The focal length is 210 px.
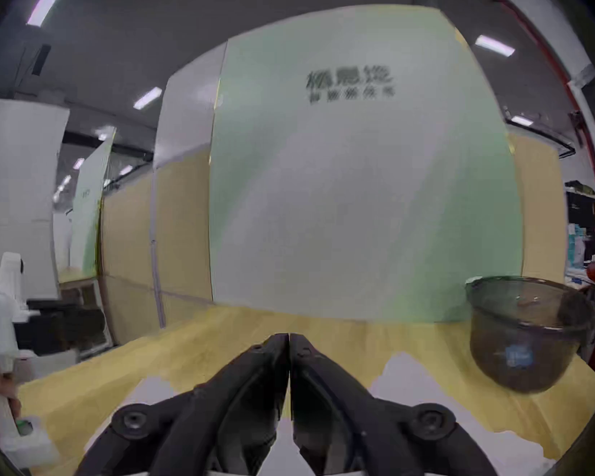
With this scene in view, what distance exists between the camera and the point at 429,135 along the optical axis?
504 millimetres

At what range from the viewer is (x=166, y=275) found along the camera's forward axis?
2.674 ft

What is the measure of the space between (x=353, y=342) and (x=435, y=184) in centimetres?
49.6

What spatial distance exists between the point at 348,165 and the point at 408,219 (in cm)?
23.6

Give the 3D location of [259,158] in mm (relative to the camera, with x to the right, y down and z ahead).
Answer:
(-125, -271, 655)

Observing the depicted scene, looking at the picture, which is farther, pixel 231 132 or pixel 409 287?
pixel 231 132

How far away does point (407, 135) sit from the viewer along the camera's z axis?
52.6cm

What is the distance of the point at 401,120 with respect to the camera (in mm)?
527

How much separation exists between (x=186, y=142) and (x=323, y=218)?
0.684 m

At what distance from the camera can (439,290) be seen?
511 millimetres

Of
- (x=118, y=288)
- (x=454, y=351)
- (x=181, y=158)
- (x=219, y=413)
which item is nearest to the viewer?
(x=219, y=413)

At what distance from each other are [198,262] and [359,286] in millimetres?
602

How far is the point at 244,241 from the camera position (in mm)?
681

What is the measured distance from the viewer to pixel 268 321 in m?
0.577

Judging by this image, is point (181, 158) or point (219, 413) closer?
point (219, 413)

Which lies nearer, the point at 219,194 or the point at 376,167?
the point at 376,167

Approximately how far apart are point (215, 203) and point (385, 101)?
0.690 m

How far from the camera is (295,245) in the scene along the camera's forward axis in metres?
0.633

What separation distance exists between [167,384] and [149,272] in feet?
2.587

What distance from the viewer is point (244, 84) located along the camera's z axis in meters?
0.669

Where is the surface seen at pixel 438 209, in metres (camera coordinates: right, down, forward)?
(0.411, -0.087, 0.509)

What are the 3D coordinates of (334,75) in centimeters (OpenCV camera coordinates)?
(13.9, -57.5, 57.6)

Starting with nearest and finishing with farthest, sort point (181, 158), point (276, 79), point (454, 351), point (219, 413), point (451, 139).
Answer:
point (219, 413)
point (454, 351)
point (451, 139)
point (276, 79)
point (181, 158)
